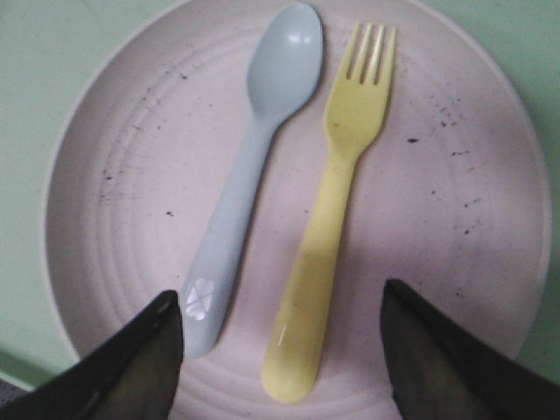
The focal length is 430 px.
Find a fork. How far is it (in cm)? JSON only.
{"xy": [337, 218], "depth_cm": 18.0}
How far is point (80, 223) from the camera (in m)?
0.185
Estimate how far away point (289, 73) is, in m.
0.188
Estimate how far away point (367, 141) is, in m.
0.181
